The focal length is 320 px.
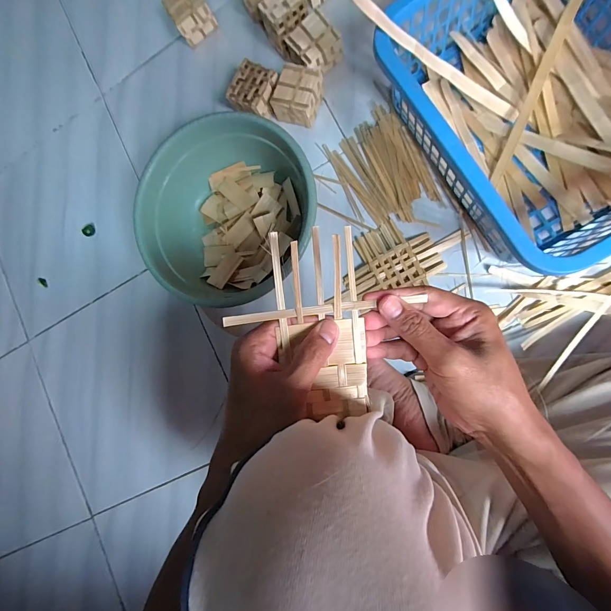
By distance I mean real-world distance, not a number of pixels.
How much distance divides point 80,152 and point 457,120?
2.415 feet

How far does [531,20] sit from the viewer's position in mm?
472

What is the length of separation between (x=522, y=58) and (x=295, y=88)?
1.133ft

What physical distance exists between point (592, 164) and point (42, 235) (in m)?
1.002

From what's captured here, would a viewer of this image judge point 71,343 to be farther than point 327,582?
Yes

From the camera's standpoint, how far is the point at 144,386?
64.5cm

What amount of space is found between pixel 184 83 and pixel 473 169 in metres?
0.573

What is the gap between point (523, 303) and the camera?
493mm

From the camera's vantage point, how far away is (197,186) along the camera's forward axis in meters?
0.576

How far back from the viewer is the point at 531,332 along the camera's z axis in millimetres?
494

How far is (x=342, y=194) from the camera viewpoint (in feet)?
1.832

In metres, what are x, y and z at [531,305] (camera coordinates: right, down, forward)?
(0.351, 0.000, 0.491)

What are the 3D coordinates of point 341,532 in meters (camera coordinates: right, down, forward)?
(0.012, 0.079, 0.110)

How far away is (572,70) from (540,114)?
58 mm

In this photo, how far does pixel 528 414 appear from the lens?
218mm

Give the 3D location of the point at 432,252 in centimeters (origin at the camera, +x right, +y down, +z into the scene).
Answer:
(21.1, -8.8, 52.6)

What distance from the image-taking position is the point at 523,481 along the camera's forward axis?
0.816 feet

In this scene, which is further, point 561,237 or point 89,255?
point 89,255

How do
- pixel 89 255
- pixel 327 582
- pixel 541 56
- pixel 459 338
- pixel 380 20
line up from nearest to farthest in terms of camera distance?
pixel 327 582 → pixel 459 338 → pixel 380 20 → pixel 541 56 → pixel 89 255

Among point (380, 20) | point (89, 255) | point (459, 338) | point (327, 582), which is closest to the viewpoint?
point (327, 582)

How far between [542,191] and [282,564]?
0.598 meters

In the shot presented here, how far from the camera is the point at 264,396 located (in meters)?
0.229

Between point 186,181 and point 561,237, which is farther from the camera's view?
point 186,181
